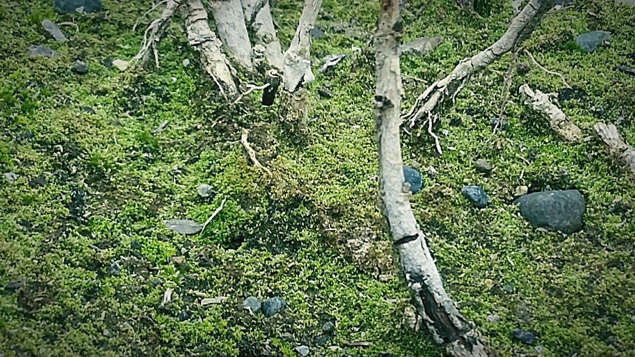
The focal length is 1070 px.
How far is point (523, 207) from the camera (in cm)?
179.6
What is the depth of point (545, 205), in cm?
177.6
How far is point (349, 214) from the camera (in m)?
1.767
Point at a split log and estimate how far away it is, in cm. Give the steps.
Position in the image: (550, 113)
Endpoints: (521, 86), (579, 140)
Apparent size = √((579 - 521)² + (140 - 86)²) = 79 px
Physical size ≈ 14.8 cm
Depth = focal length · physical size / apparent size = 1070 · 14.8 / 79 = 200.5 cm
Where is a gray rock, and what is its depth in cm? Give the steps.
Position in the image: (553, 209)
Endpoints: (514, 203), (583, 212)
Apparent size = √((583 - 514)² + (212 - 203)²) = 70 px
Physical size ≈ 11.7 cm
Depth = focal length · physical size / apparent size = 1070 · 11.7 / 70 = 178.8 cm
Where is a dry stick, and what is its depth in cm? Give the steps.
Position in the image: (545, 69)
Endpoints: (524, 49), (570, 86)
Apparent size = √((570 - 524)² + (86 - 49)²) = 59 px
Physical size ≈ 10.6 cm
Depth = focal length · physical size / apparent size = 1070 · 10.6 / 59 = 192.2 cm
